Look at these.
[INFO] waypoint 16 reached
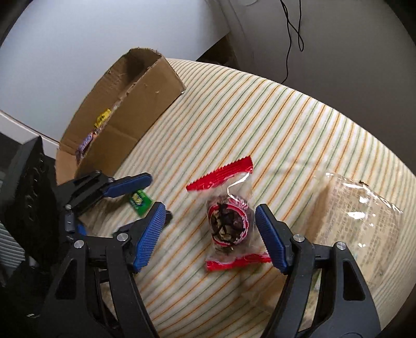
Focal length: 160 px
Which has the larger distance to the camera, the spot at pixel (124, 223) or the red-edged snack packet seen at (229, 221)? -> The spot at pixel (124, 223), I'd say.
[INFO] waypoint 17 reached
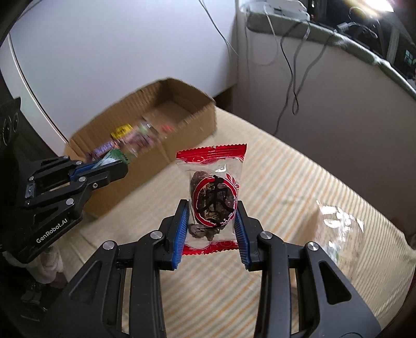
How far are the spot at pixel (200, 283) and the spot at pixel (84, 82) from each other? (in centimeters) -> Around 40.2 cm, point to point.
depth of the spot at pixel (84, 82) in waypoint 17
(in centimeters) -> The camera is 22.3 cm from the spot at pixel (84, 82) in waypoint 17.
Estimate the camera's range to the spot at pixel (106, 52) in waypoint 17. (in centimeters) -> Roughly 22.0 cm.
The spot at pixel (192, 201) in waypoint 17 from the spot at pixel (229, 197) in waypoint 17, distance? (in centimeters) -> approx 2.4 cm
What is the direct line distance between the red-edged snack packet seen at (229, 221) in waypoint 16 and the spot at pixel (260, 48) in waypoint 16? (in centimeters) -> 56.0 cm
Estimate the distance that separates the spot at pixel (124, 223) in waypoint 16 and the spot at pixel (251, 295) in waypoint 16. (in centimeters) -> About 16.6 cm.
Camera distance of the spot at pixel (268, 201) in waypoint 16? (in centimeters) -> Approximately 12.5 cm.
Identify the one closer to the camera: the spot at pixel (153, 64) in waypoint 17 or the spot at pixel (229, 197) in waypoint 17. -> That's the spot at pixel (229, 197) in waypoint 17.
